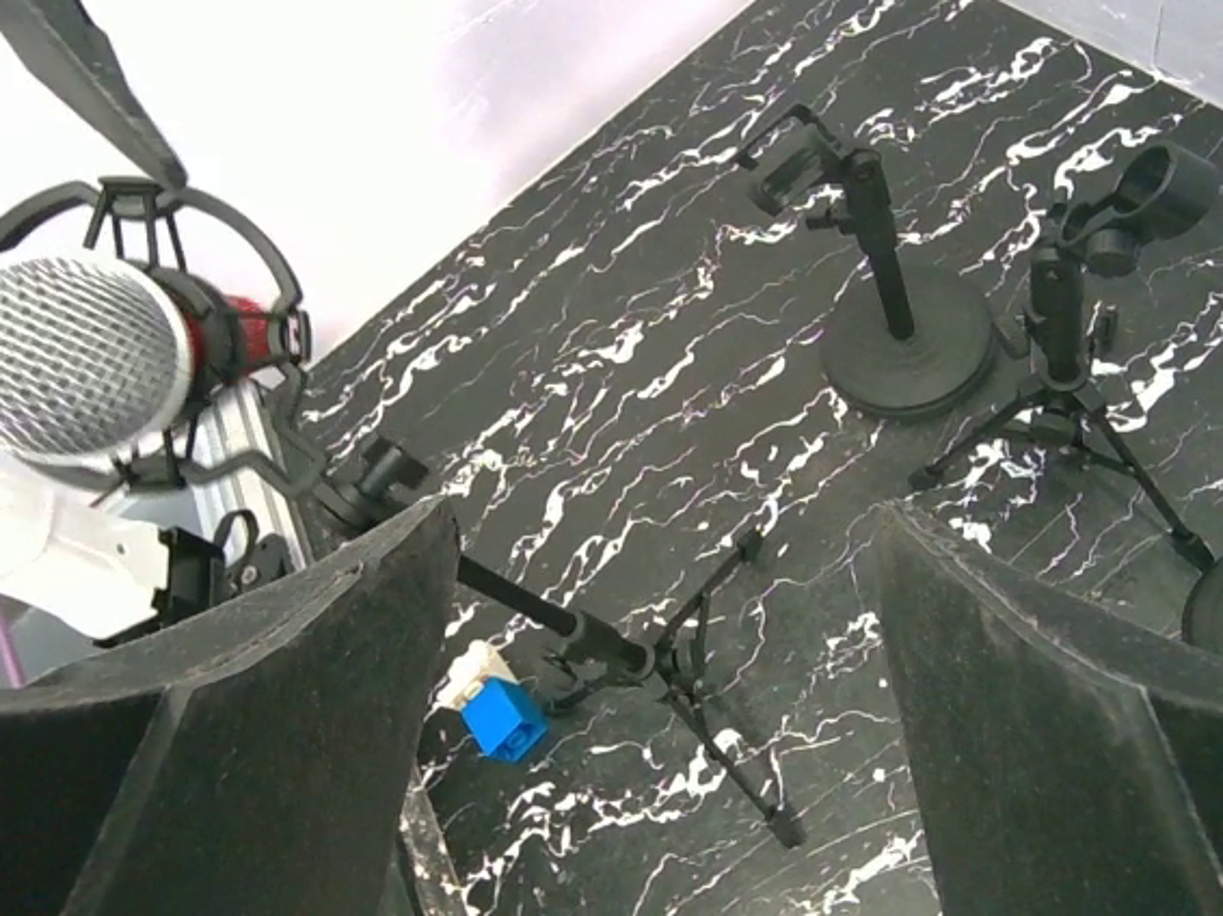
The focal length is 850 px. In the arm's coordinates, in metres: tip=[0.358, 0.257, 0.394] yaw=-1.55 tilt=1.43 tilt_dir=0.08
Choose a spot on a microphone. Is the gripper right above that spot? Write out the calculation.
Microphone: pixel (76, 316)
Going straight down, the gripper lands at: (949, 792)
Gap right in the picture ~ -0.144 m
Gap up in the picture ~ 0.066 m
Picture right, in the arm's axes = (cos(yaw), sin(yaw)) = (cos(-1.55), sin(-1.55)) = (0.021, -1.000)
Picture up, in the arm's axes = (-sin(yaw), cos(yaw)) = (1.000, 0.021)
Move = gap right * picture right + gap up * picture up = -0.144 * (0.021, -1.000) + 0.066 * (1.000, 0.021) = (0.063, 0.145) m
Goal = tip + move = (0.358, 0.257) + (0.063, 0.145) = (0.421, 0.402) m
Distance to move = sqrt(0.063**2 + 0.145**2) = 0.158 m
Lined up (within 0.02 m)? 0.158 >= 0.02, so no
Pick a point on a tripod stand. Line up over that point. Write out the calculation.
Tripod stand: pixel (1167, 191)
Going straight down, the gripper lands at: (949, 792)
Gap right in the picture ~ 0.129 m
Gap up in the picture ~ 0.146 m
Picture right, in the arm's axes = (cos(yaw), sin(yaw)) = (cos(-1.55), sin(-1.55)) = (0.021, -1.000)
Picture up, in the arm's axes = (-sin(yaw), cos(yaw)) = (1.000, 0.021)
Move = gap right * picture right + gap up * picture up = 0.129 * (0.021, -1.000) + 0.146 * (1.000, 0.021) = (0.149, -0.126) m
Goal = tip + move = (0.358, 0.257) + (0.149, -0.126) = (0.507, 0.131) m
Distance to move = sqrt(0.149**2 + (-0.126)**2) = 0.195 m
Lined up already (within 0.02 m)? 0.195 >= 0.02, so no
